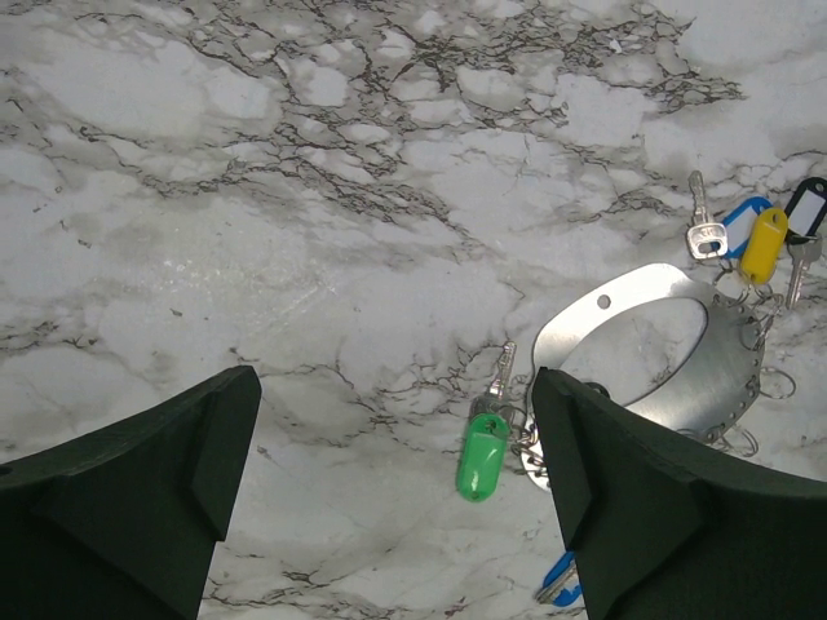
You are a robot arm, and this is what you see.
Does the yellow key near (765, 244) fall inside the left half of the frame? no
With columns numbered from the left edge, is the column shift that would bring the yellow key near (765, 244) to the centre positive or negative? negative
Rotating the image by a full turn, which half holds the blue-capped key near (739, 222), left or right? right
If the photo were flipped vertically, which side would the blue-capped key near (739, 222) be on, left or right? right
